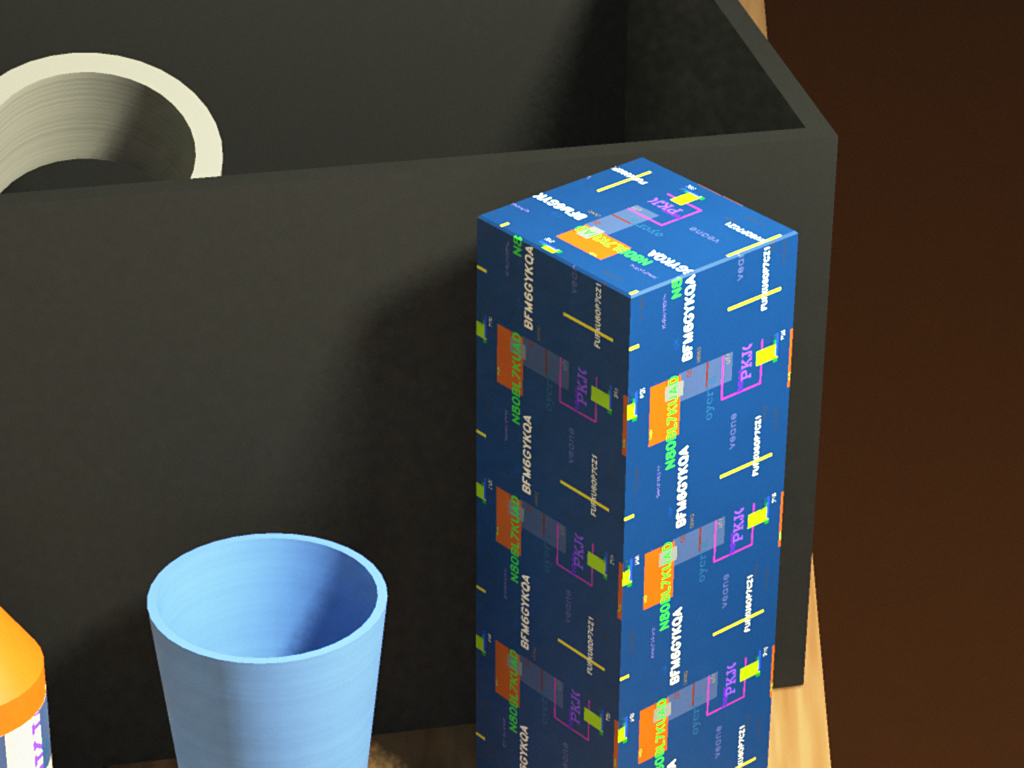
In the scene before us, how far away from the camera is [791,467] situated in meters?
1.089

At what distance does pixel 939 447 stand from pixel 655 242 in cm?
226.0

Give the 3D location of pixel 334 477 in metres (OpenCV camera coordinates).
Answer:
(-0.060, 0.032, 1.052)

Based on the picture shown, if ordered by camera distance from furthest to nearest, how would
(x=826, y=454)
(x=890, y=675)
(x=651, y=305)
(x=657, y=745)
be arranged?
(x=826, y=454) → (x=890, y=675) → (x=657, y=745) → (x=651, y=305)

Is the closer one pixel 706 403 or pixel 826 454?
pixel 706 403

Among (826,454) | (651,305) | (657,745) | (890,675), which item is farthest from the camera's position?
(826,454)

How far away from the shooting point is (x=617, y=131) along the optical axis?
129.5 centimetres

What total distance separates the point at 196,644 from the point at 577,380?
0.168 m

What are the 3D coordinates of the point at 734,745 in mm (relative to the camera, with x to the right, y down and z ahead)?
(75, 122, 1044)

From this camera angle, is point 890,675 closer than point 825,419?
Yes

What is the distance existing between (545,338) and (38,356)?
0.170 m

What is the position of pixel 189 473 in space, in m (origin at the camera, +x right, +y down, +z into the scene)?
(-0.108, 0.030, 1.040)

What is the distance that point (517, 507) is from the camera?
1.005 metres

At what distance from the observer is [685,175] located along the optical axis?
1025mm

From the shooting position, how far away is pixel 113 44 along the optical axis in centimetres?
123.0

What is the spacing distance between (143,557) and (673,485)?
0.195 m

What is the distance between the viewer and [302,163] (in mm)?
1272

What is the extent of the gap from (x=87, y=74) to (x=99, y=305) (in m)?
0.160

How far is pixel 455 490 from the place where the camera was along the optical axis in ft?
3.494

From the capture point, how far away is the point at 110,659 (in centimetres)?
106.8

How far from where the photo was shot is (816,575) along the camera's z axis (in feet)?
9.717

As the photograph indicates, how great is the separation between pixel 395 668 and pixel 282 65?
0.281 meters
